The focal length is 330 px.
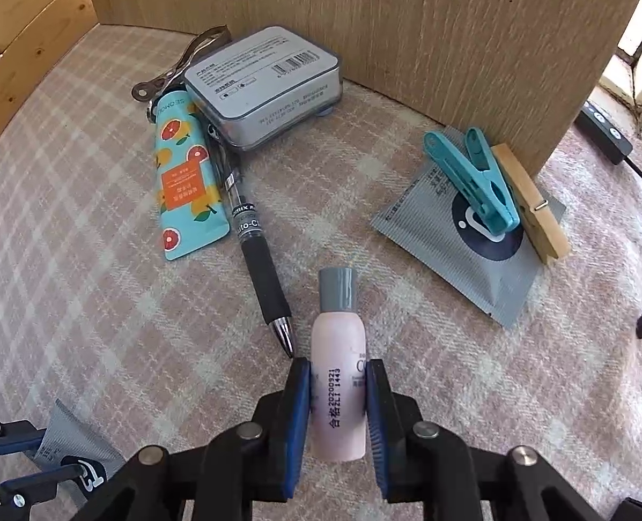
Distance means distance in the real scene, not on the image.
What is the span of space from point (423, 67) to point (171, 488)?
0.210 m

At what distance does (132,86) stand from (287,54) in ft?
0.607

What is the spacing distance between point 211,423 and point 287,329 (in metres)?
0.065

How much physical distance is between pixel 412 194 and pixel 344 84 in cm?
9.5

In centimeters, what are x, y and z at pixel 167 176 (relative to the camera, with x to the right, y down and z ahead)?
(-9.3, -5.2, 18.0)

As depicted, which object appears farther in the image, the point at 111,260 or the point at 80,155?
the point at 80,155

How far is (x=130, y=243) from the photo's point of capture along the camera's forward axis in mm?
186

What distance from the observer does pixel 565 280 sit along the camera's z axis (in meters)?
0.138

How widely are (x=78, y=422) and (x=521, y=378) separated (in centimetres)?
25.7

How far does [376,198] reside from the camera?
0.551 ft

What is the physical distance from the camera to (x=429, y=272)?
0.152 metres

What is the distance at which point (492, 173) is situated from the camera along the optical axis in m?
0.143

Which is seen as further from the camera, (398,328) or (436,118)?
(436,118)

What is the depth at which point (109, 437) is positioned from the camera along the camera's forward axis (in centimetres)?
15.0

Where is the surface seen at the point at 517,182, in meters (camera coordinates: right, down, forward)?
(0.098, -0.041, 0.142)

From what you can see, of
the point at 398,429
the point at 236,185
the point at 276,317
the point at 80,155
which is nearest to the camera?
the point at 398,429

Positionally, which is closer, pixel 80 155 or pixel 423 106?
pixel 423 106

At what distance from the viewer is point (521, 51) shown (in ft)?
0.358

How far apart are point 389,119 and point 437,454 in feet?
0.580

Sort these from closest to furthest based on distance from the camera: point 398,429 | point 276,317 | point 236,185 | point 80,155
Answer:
point 398,429, point 276,317, point 236,185, point 80,155

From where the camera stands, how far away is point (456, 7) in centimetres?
11.3

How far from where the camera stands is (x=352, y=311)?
120mm

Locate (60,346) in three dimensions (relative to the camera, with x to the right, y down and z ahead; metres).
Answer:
(-0.187, 0.057, 0.175)
